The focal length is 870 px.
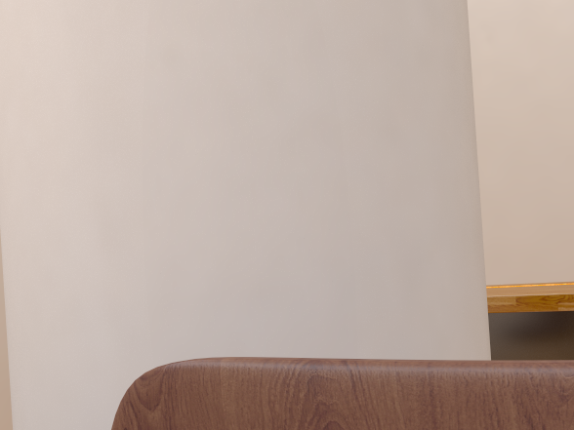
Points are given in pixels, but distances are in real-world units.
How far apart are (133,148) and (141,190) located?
0.10ft

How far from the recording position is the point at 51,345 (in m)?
0.64

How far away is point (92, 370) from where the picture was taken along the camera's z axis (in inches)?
24.3

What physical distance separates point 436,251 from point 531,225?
4475 mm

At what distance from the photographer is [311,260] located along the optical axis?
599 mm

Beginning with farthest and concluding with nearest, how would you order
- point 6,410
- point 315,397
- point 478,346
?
point 6,410 → point 478,346 → point 315,397

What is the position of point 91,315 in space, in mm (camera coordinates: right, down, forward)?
(-138, 71, 619)

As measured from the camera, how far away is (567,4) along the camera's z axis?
4836mm

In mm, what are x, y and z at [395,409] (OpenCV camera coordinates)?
(47, 84, 369)

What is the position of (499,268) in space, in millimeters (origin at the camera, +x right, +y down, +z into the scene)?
(1254, 317, 5040)

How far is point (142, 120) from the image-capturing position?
61 centimetres

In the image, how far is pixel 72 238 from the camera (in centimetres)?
63

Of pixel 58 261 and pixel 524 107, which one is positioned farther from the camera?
pixel 524 107

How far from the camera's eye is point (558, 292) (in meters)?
2.38

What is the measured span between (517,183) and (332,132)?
15.0ft

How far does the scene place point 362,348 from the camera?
61 centimetres

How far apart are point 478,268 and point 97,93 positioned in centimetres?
33

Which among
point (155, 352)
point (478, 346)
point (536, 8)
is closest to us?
point (155, 352)

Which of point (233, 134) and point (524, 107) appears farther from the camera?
point (524, 107)

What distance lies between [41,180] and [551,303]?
1.92 meters

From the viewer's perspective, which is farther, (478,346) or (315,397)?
(478,346)

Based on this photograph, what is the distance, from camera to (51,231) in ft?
2.11

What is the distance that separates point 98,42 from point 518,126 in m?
4.63
